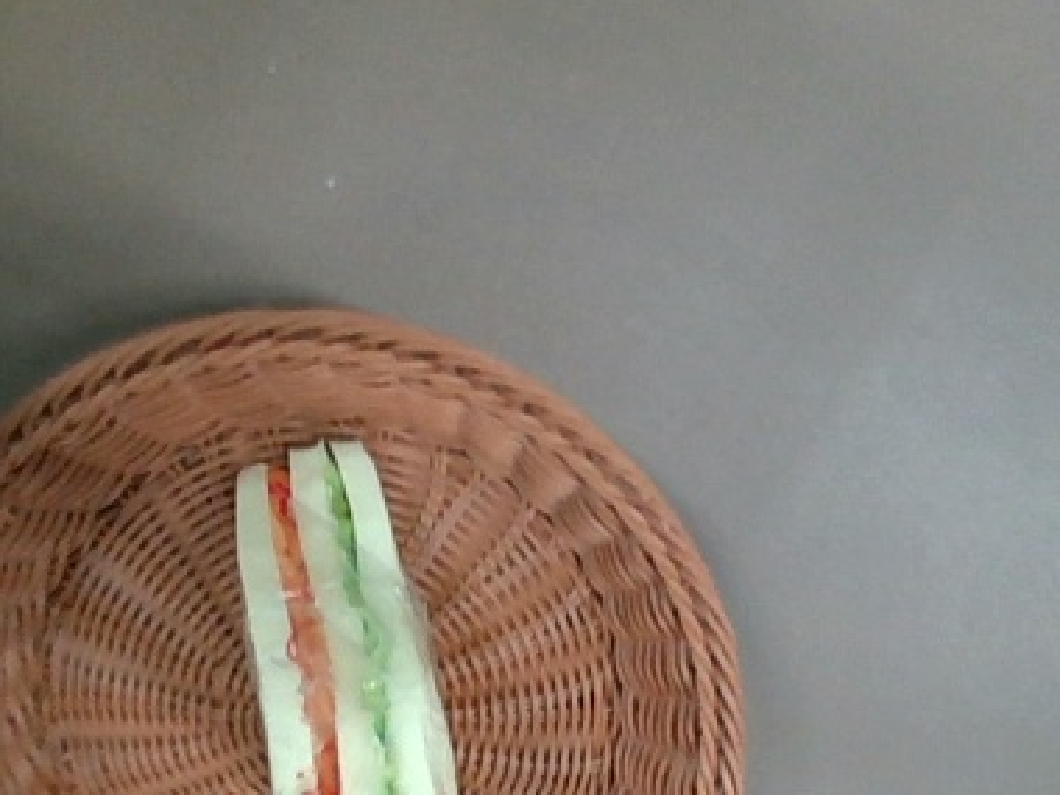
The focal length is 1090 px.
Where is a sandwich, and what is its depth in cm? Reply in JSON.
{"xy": [341, 656], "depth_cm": 32.0}
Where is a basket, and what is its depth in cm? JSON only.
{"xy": [62, 729], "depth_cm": 40.6}
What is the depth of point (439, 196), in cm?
37.8
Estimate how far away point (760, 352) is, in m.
0.39
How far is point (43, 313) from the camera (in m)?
0.39
